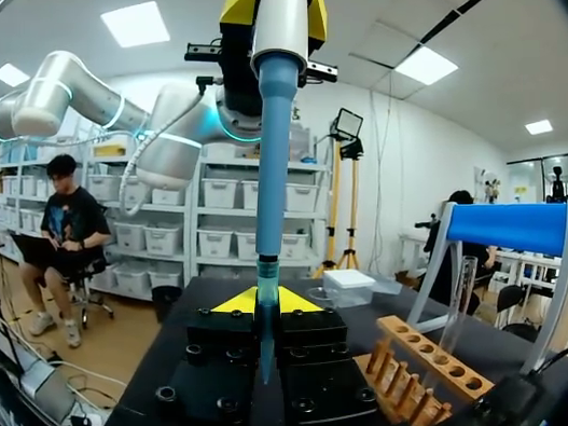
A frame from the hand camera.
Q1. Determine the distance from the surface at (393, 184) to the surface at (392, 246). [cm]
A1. They're about 77.5 cm apart.

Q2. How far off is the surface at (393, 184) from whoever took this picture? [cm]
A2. Around 264.5 cm.

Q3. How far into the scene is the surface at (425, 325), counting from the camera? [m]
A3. Looks like 0.371 m.

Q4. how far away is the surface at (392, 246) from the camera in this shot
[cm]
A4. It's 265.2 cm away.

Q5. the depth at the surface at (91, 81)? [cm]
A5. Close to 31.6 cm.

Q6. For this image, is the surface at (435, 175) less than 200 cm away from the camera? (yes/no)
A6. no

